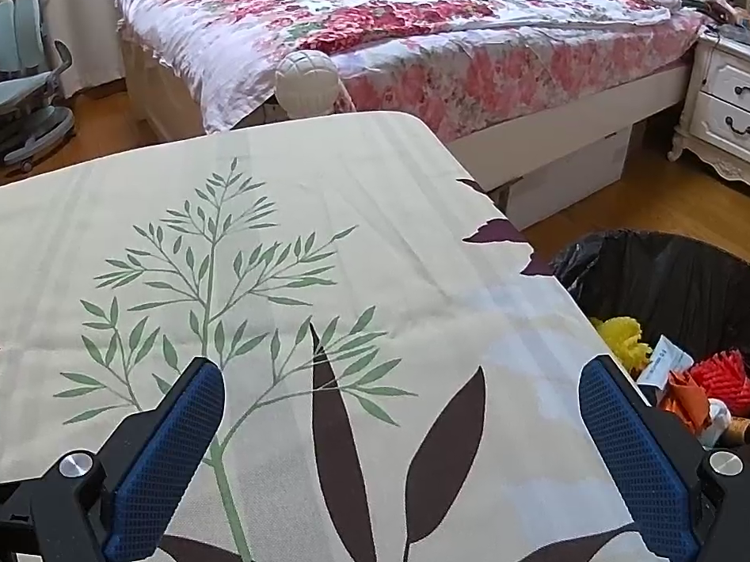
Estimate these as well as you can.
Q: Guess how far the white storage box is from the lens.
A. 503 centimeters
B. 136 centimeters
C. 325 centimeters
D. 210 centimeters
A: B. 136 centimeters
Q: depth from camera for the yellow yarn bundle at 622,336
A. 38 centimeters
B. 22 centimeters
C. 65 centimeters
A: A. 38 centimeters
